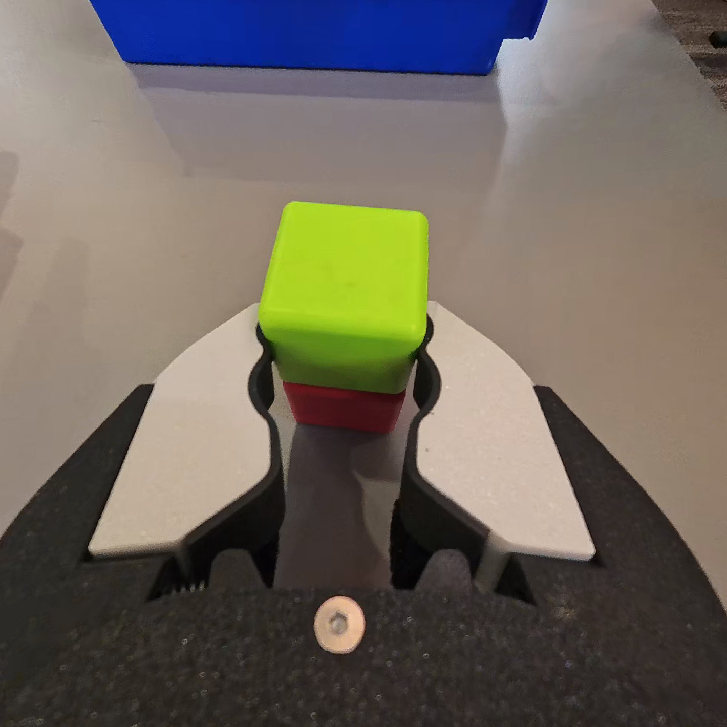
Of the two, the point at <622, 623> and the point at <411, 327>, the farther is the point at <411, 327>.
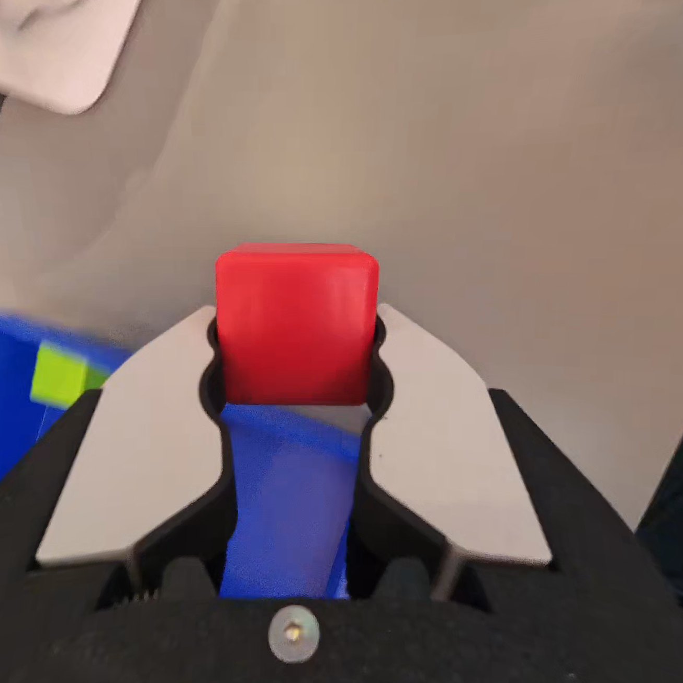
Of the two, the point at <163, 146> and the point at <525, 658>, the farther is the point at <163, 146>.
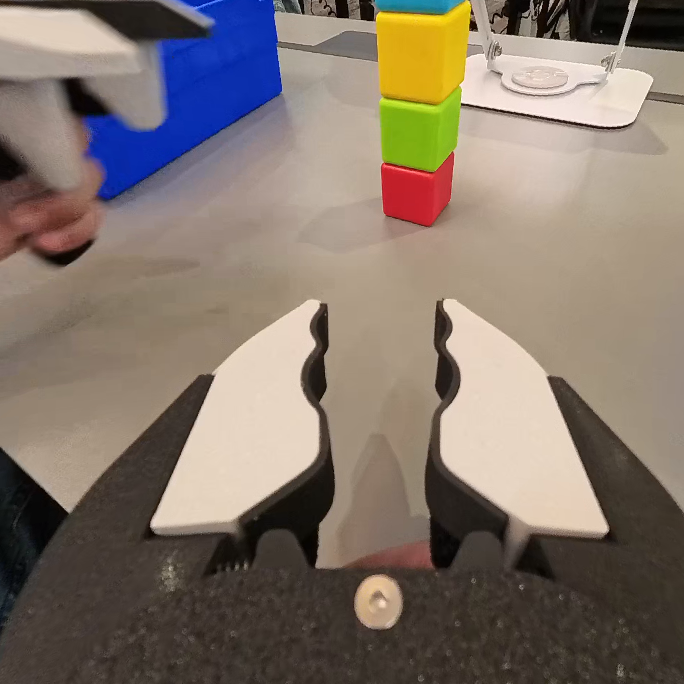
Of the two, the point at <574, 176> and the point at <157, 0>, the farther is the point at <574, 176>.
